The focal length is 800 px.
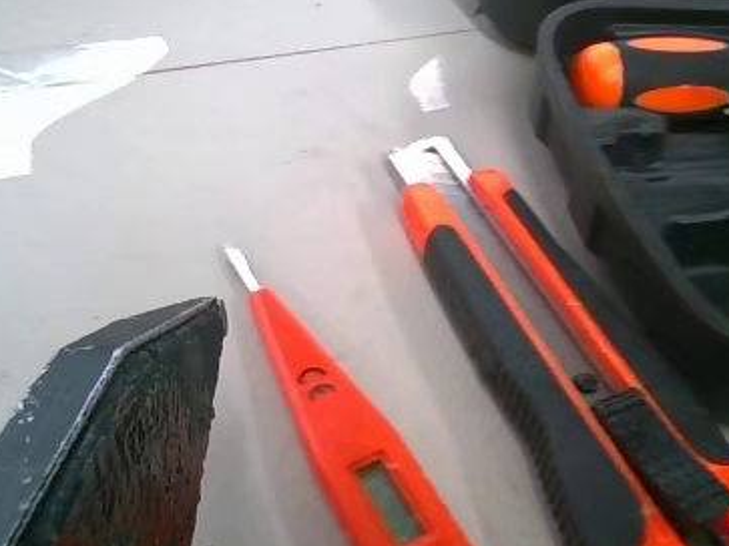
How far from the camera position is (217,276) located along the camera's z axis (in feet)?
0.572

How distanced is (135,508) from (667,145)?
0.179 meters

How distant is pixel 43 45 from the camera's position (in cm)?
23.4

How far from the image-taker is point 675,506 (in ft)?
0.422

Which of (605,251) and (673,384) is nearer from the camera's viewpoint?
(673,384)

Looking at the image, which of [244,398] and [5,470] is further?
[244,398]

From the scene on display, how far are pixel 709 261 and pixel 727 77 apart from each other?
0.068m

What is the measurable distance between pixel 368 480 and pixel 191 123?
0.378ft

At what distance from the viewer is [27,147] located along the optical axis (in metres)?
0.202

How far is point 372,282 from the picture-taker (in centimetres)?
17.7

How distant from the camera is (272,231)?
7.30 inches

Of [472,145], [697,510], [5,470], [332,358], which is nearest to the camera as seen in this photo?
[5,470]

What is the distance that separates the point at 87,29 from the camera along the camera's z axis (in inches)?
9.47

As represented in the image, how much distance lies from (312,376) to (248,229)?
0.152 feet

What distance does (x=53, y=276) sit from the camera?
172 millimetres

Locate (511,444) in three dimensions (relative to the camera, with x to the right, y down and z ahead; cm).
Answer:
(2.8, 3.3, 14.9)

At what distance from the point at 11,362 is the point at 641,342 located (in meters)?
0.122

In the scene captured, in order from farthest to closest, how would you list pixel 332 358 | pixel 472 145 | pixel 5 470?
pixel 472 145, pixel 332 358, pixel 5 470

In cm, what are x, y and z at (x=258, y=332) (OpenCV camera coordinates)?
(-2.1, 1.2, 16.4)

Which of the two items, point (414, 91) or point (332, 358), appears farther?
point (414, 91)

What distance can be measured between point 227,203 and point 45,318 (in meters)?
0.049

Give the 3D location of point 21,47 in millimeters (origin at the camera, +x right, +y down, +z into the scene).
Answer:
(-96, -64, 232)

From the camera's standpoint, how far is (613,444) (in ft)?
0.457
